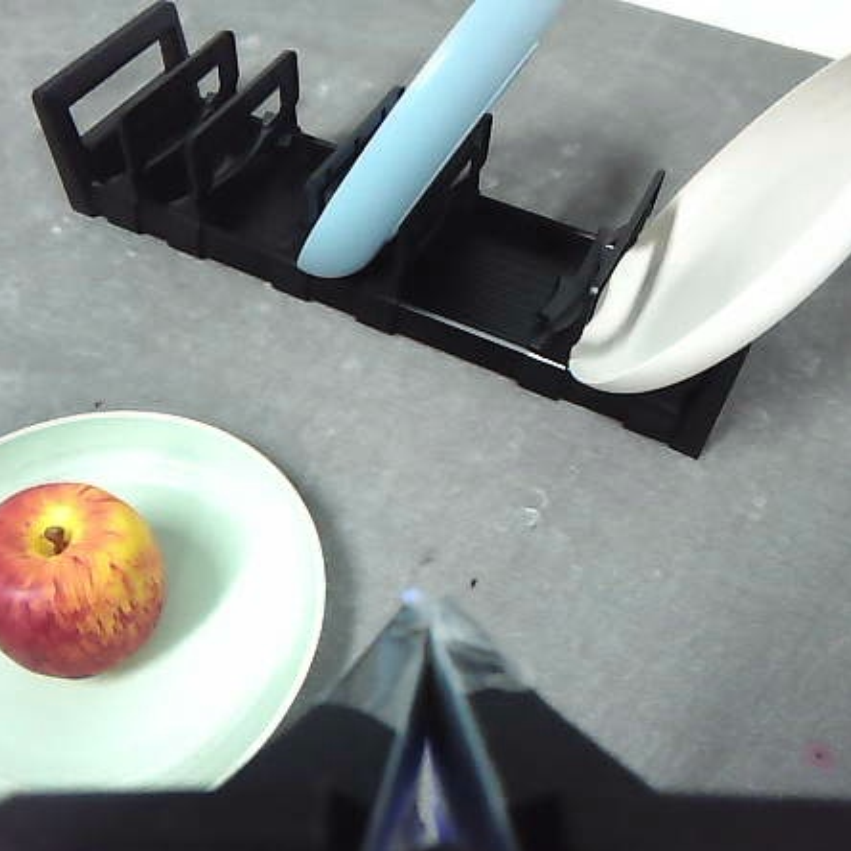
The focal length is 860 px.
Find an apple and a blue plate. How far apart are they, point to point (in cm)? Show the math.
Apple: at (62, 564), depth ≈ 31.9 cm
Blue plate: at (487, 46), depth ≈ 34.2 cm
Offset across the image ≈ 25.6 cm
Depth offset = 34.2 - 31.9 = 2.3 cm
Straight-line distance = sqrt(offset across the image^2 + depth offset^2) = sqrt(25.6^2 + 2.3^2) = 25.7 cm
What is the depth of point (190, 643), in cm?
37.5
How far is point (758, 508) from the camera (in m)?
0.428
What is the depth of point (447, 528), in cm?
41.7
